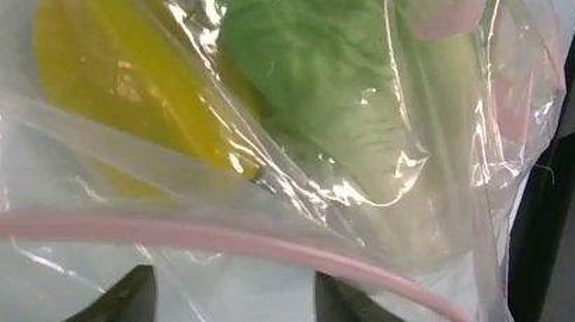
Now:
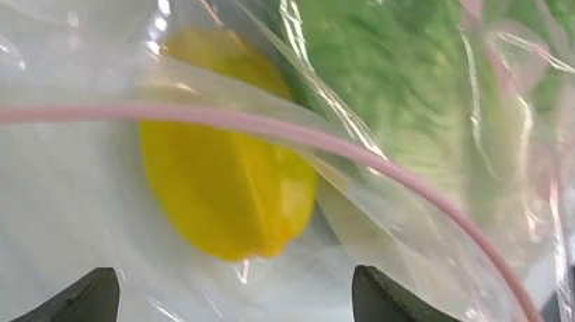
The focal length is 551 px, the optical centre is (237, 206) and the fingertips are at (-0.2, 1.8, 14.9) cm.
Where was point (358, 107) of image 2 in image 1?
[293, 67]
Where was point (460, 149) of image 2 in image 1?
[407, 97]
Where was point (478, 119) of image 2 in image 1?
[421, 69]
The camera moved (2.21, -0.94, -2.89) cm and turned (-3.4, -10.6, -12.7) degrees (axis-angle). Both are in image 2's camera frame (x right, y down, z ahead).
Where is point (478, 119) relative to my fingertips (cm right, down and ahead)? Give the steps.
In image 1: (421, 69)
Lens distortion: small
With the camera's turn undone = (421, 69) rotated by (3.4, 10.6, 12.7) degrees = (580, 81)
Parallax in x = 580 − 478 = 102 px
Pixels from centre = 580 − 237 = 343 px
Depth = (focal length × move right − pixels from centre × move ahead) / parallax = (551 × 2.21 − 343 × (-2.89)) / 102 = (1217.71 − (-991.27)) / 102 = 2208.98 / 102 = 21.7 cm
Right of the camera = (x − centre x) × depth / focal length = (478 − 237) × 21.7 / 551 = 9.5 cm
Down from the camera = (y − centre y) × depth / focal length = (119 − 206) × 21.7 / 551 = -3.4 cm
Offset = (right, down, depth) − fingertips = (9.5, -3.4, 21.7) − (-0.2, 1.8, 14.9) = (9.7, -5.2, 6.8) cm
If I closed now, would that point be between the fingertips? no
